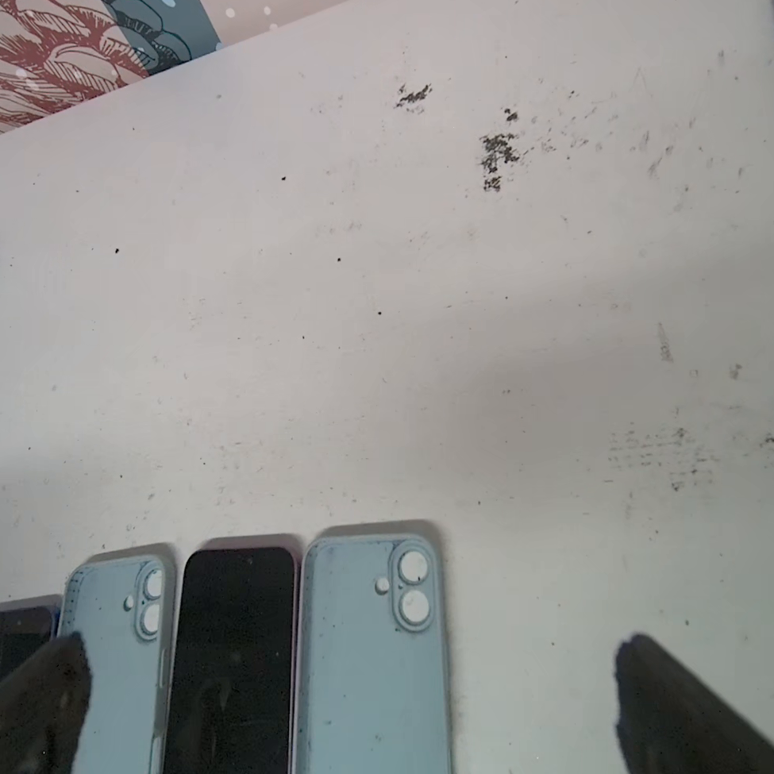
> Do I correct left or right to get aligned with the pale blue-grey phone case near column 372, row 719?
Right.
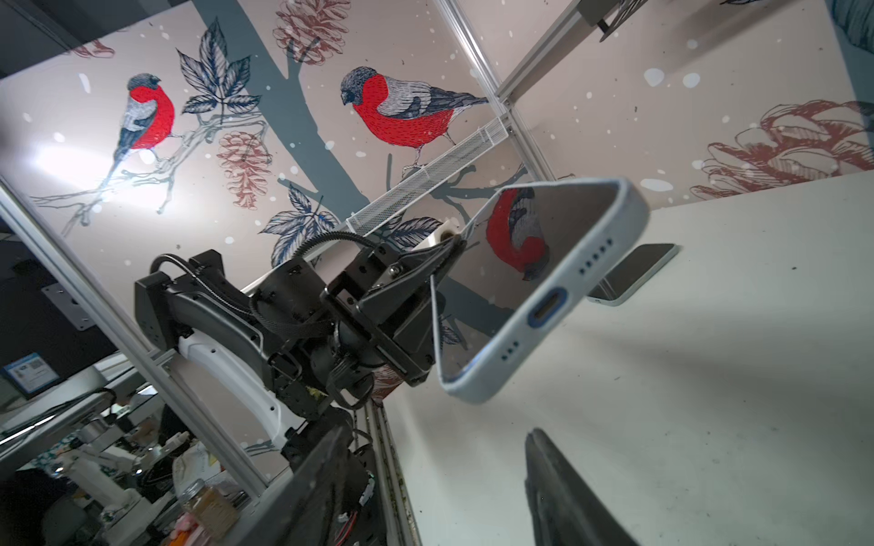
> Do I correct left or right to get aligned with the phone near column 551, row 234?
Right.
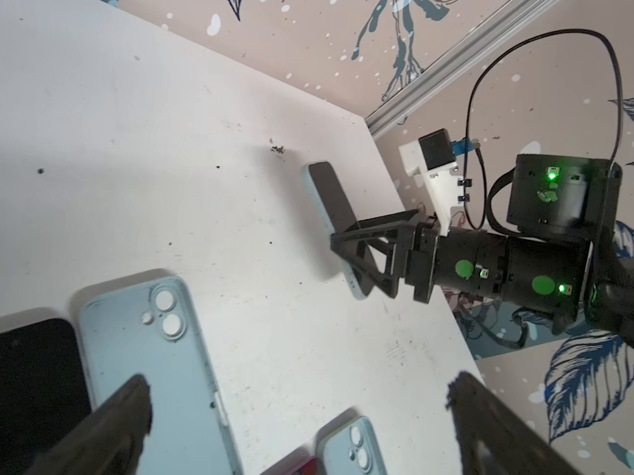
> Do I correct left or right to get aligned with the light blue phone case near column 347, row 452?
Right.
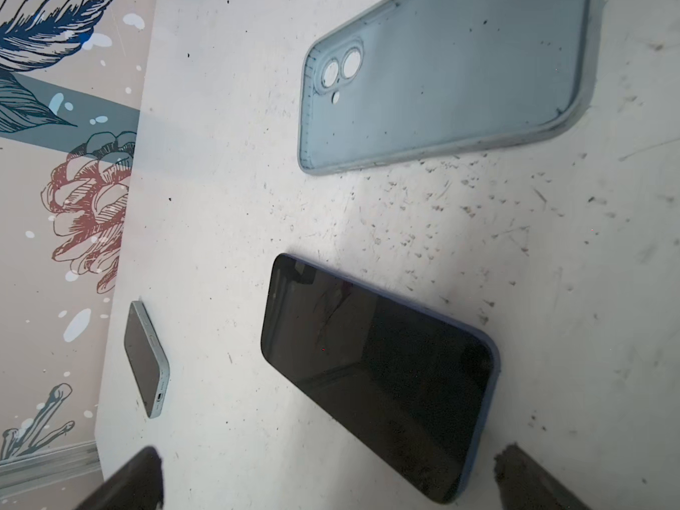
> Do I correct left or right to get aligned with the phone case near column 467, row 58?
Right.
